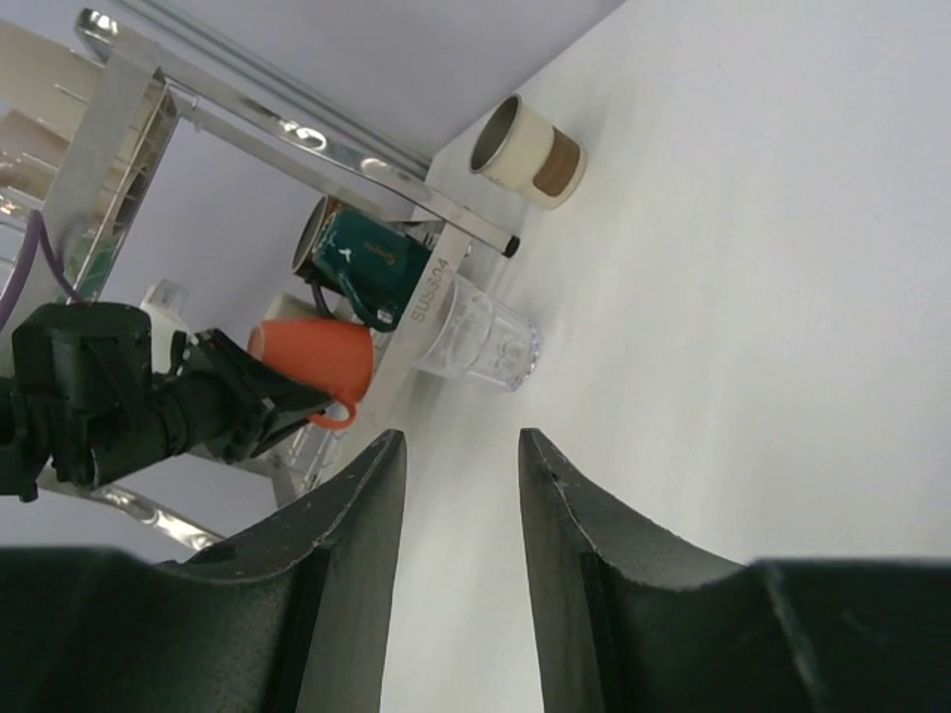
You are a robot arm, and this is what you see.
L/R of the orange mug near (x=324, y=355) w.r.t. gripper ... left
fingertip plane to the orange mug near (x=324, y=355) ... 28.1 cm
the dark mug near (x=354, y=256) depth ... 56.4 cm
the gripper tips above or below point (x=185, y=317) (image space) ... below
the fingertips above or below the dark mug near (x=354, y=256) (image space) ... below
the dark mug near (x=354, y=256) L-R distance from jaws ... left: 11.2 cm
